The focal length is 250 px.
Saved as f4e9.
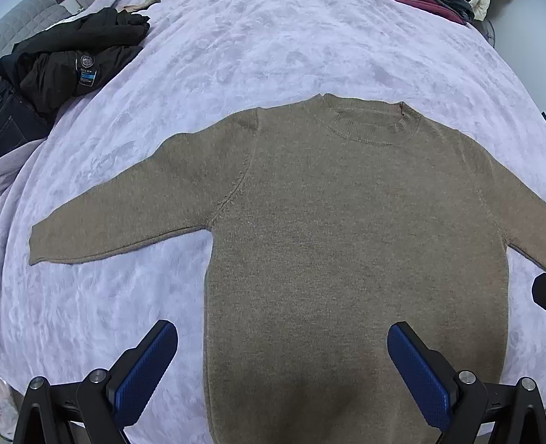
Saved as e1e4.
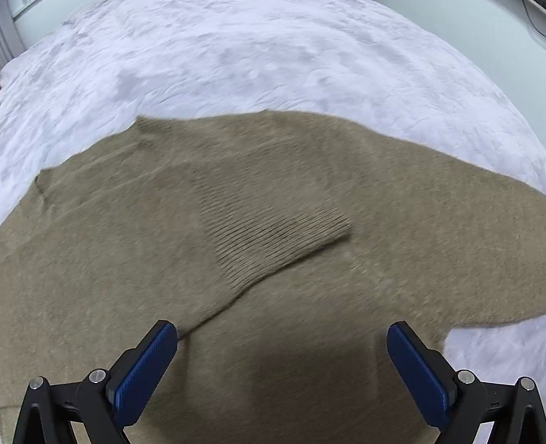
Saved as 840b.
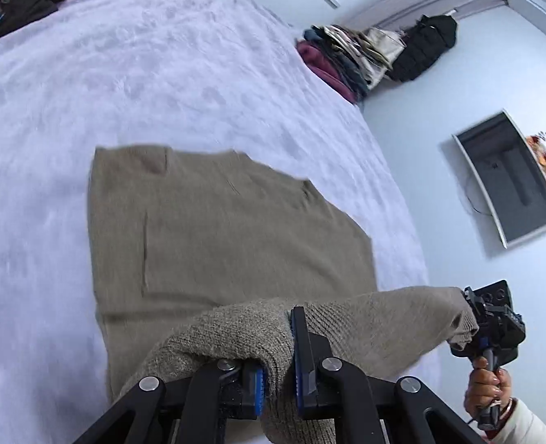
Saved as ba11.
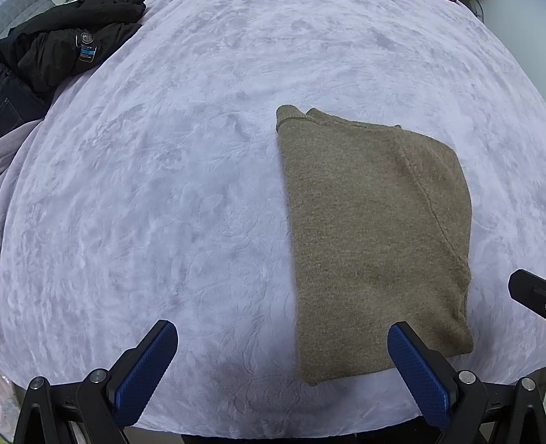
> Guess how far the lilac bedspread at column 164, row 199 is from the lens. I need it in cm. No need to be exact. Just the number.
30
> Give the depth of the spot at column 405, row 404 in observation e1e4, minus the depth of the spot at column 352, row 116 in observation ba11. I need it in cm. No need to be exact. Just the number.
-21
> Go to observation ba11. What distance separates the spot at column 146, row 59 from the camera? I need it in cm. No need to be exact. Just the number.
38
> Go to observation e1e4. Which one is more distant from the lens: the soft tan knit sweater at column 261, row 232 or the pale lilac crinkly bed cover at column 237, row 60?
pale lilac crinkly bed cover
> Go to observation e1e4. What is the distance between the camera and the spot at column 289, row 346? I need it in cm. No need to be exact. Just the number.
12
